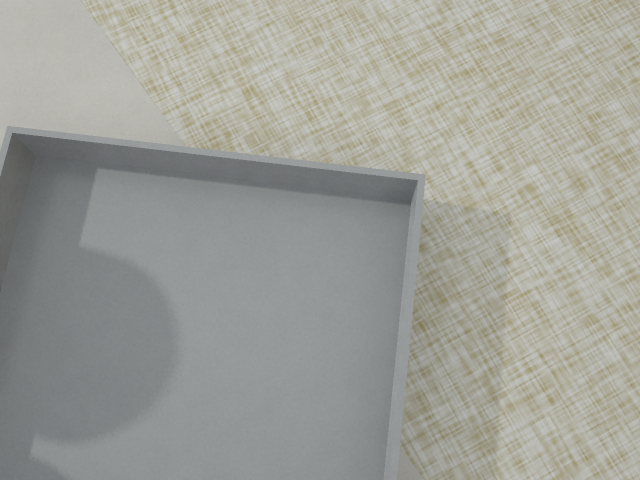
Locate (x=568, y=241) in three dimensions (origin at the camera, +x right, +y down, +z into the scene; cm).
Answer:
(11.1, 0.1, 31.6)

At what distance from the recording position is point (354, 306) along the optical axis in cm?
30.5

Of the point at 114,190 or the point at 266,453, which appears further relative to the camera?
the point at 114,190

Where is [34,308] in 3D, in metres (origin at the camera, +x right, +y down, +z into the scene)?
(-0.124, 0.030, 0.307)

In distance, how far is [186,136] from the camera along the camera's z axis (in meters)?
0.333

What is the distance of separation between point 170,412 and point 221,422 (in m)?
0.022

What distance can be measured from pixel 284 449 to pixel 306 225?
9.6 centimetres

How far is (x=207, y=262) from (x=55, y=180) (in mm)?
81

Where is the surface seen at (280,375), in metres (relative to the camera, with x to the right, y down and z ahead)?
(-0.017, 0.057, 0.297)

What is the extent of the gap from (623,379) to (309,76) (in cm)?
19.6

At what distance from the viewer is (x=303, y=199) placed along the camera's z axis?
319 millimetres

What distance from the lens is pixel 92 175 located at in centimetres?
32.4

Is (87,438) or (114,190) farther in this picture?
(114,190)

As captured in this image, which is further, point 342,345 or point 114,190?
point 114,190

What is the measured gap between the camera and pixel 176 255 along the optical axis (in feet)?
1.026

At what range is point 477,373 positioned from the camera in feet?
0.984

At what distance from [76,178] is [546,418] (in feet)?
0.760

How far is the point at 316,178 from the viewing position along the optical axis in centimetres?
30.7

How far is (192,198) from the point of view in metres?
0.320

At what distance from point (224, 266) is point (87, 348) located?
67mm

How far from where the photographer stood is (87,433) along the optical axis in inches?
11.48
